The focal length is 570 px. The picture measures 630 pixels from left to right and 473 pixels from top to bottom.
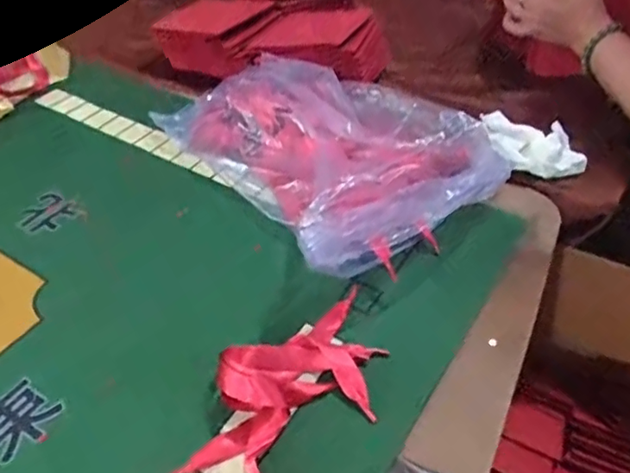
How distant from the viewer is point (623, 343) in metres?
0.757

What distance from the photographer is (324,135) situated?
0.619m

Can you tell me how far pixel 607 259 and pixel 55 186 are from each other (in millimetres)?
636

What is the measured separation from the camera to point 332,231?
1.504 ft

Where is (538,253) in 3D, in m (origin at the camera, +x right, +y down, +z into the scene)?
(0.224, 0.017, 0.574)

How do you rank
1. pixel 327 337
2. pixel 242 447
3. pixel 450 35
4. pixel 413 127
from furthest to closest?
pixel 450 35 > pixel 413 127 > pixel 327 337 > pixel 242 447

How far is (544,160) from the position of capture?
655 millimetres

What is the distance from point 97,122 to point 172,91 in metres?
0.104

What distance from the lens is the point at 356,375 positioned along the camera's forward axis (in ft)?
1.514

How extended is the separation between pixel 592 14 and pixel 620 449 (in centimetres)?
58.6

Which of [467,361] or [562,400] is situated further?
[562,400]

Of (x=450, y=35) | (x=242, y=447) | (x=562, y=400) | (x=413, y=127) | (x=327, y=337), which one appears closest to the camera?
(x=242, y=447)

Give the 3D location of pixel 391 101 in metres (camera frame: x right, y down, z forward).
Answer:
(0.086, -0.152, 0.647)

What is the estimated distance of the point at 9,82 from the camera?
767mm

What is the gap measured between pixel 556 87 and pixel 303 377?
0.511 meters

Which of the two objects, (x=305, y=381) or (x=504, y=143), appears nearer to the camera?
(x=305, y=381)

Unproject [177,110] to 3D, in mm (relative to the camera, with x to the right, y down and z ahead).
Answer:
(-176, -160, 733)

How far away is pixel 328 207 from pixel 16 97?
52.2 centimetres

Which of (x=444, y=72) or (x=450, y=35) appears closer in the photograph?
(x=444, y=72)

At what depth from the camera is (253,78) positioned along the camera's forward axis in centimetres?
71.2

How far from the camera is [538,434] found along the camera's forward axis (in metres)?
0.699

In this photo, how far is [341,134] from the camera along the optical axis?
594 mm

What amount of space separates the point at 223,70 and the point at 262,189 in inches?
10.28
